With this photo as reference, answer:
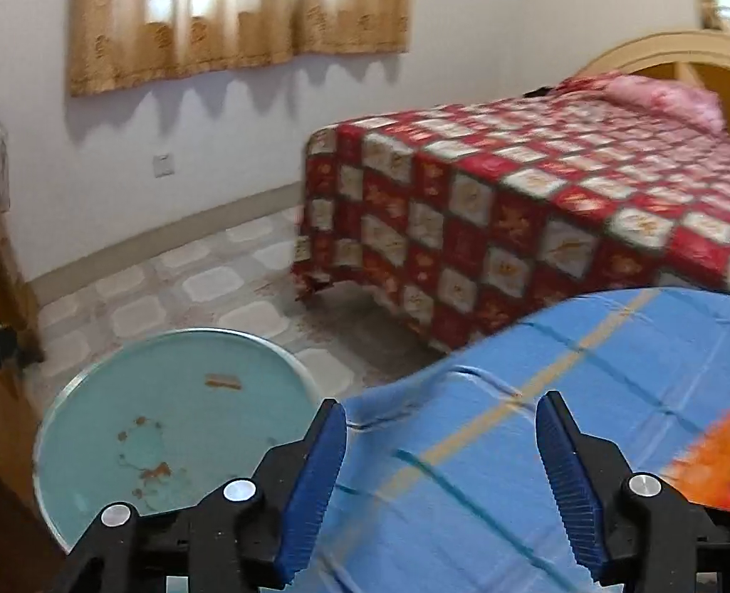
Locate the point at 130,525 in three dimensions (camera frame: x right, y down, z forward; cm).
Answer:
(-4.5, 4.2, 6.5)

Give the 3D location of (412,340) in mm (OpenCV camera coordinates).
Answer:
(132, 123, 1216)

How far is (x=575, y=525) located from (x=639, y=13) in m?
2.728

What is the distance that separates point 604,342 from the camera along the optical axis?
11.93 inches

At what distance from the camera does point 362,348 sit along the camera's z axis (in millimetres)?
1204

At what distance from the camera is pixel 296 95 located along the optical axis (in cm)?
176.1

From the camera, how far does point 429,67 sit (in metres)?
2.153

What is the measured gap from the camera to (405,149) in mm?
823

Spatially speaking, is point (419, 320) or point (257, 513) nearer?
point (257, 513)

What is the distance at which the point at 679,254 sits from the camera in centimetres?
48.4

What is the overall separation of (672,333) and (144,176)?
169.6cm

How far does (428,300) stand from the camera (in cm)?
93.3

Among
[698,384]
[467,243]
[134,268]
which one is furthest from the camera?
[134,268]

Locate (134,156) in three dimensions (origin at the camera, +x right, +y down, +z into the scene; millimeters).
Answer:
(-878, -507, 1429)

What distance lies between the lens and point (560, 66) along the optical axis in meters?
2.229

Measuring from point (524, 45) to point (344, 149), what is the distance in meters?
2.131

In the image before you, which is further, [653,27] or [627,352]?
[653,27]

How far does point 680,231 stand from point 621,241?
0.317 feet

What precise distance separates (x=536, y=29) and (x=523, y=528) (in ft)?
9.457

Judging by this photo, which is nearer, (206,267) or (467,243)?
(467,243)

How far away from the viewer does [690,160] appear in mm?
930

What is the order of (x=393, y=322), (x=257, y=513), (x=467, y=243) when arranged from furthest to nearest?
(x=393, y=322) > (x=467, y=243) > (x=257, y=513)

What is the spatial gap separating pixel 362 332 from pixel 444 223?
527mm
